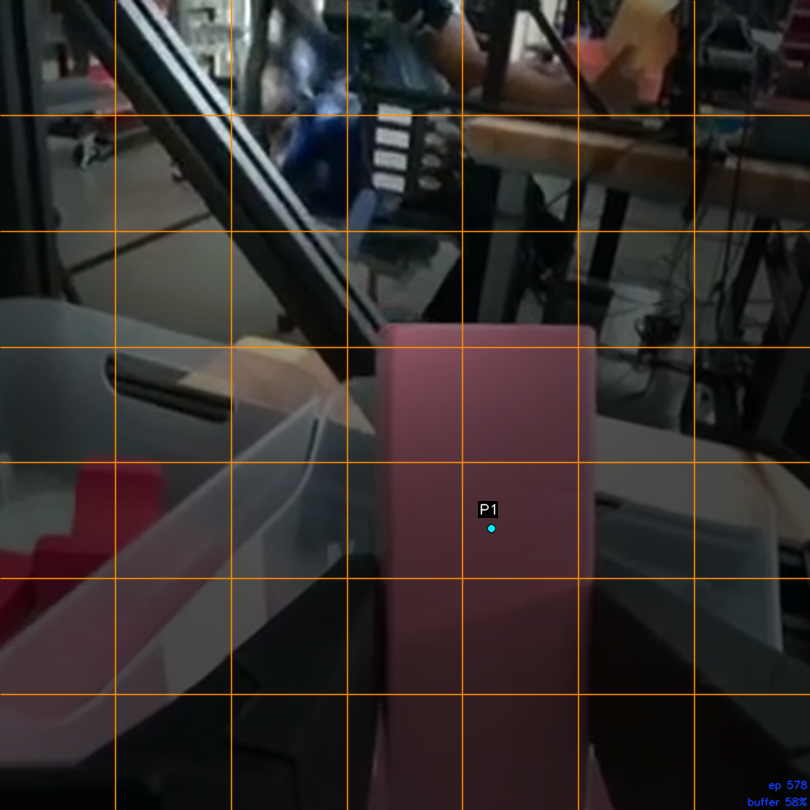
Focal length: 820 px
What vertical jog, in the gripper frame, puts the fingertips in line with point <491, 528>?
Up: 1.5 cm.
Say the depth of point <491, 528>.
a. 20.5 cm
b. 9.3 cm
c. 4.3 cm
b
